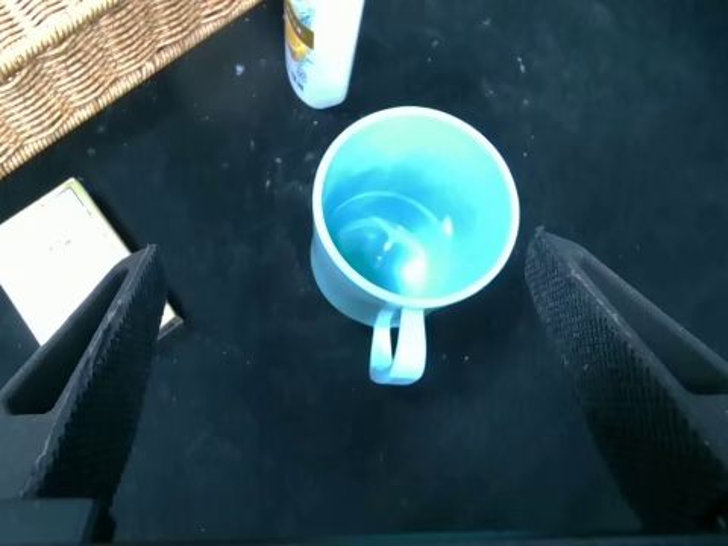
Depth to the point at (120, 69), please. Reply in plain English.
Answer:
26 centimeters or so.
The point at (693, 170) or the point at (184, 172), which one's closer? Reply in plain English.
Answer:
The point at (184, 172), it seems.
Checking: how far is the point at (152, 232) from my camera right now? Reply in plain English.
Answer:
About 26 centimeters.
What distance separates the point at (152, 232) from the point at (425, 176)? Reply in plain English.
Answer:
The distance is about 15 centimeters.
